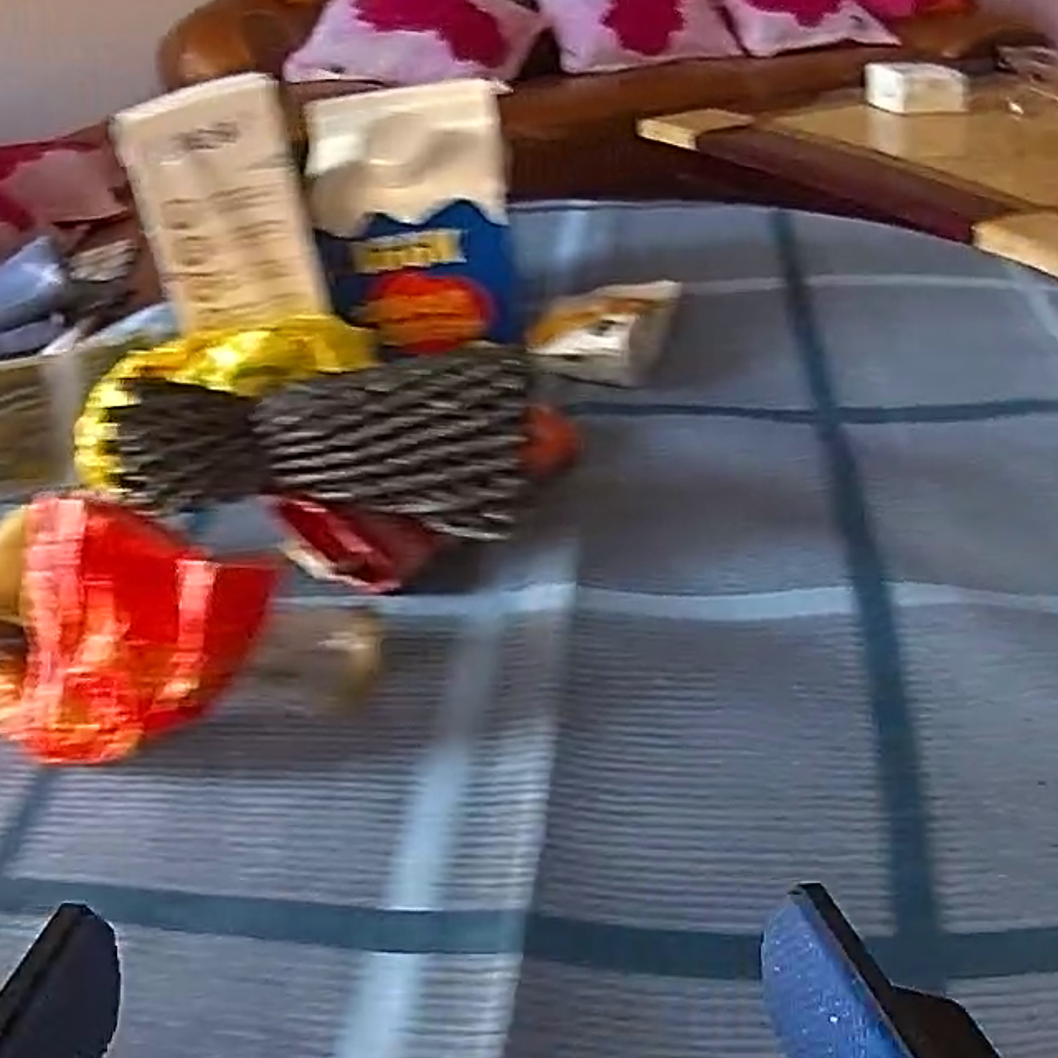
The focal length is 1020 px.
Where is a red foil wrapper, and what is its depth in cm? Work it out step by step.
Location: (132, 634)
Endpoints: (116, 762), (155, 522)
Apparent size = sqrt((155 - 116)^2 + (762 - 522)^2) = 243 px
Actual size ≈ 5.8 cm
Depth = focal length * actual size / apparent size = 1020 * 5.8 / 243 = 24.3 cm
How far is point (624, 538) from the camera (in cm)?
28.6
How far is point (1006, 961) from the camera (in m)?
0.165
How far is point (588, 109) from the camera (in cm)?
182.3
